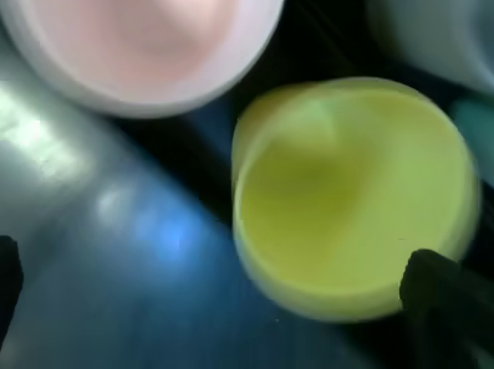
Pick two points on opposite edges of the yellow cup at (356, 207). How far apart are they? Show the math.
Physical size ~ 8.6 cm
Endpoints: (353, 78), (359, 319)
Size in pixels = sqrt((359 - 353)**2 + (319 - 78)**2) = 241 px
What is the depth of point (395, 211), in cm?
15.1
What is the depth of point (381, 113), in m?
0.141
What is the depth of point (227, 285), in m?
0.240
